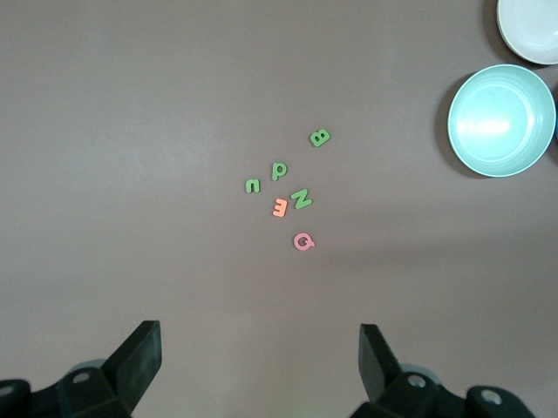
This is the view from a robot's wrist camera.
Depth reading at the spot at column 118, row 265? -> Maybe 63.7 cm.
What's the spatial distance between the spot at column 540, row 114 and the spot at column 479, row 351? -> That's roughly 47.3 cm.
Looking at this photo, what's the depth of the spot at column 261, row 371? -> It's 66.9 cm away.
How much distance lies between the spot at column 540, row 210 and the spot at column 118, row 265, point to point? -> It comes to 82.1 cm.
How far away from the viewer does the spot at column 540, row 210 sit? -> Approximately 65.1 cm.
how far away is the spot at column 479, row 351 from the camera in this shot -> The depth is 67.9 cm.
Let me know the depth of the spot at column 540, row 114. -> Estimated at 61.7 cm.
Depth of the spot at column 445, row 32 from the viewer? -> Looks like 61.0 cm.
